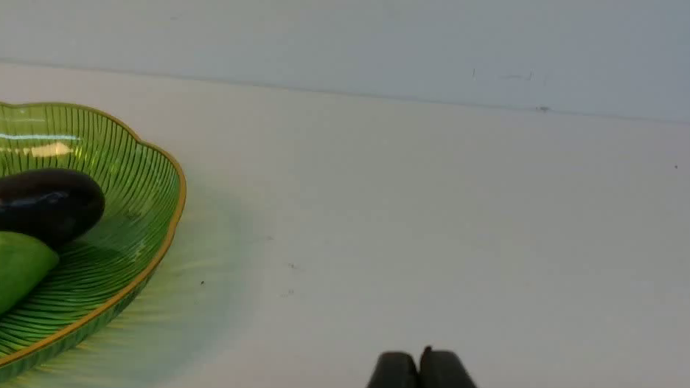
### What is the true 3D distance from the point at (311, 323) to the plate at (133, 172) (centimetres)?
15.0

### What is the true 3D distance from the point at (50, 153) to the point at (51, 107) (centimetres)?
3.1

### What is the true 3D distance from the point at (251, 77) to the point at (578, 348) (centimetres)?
37.9

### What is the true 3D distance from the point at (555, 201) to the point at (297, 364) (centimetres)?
23.5

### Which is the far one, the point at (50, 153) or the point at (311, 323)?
point at (50, 153)

